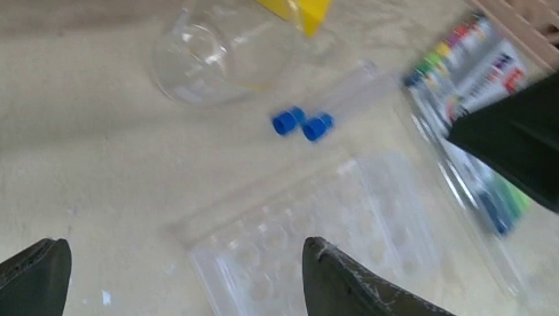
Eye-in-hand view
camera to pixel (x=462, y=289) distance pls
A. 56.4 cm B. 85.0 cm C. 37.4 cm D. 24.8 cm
C
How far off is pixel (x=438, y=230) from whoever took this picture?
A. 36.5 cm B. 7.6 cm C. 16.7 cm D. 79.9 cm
A
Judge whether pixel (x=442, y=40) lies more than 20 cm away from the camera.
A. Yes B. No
A
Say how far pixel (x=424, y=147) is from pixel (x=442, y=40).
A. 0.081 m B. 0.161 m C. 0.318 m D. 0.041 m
A
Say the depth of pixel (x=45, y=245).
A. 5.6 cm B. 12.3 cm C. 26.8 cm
B
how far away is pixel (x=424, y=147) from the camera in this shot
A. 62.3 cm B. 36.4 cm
B
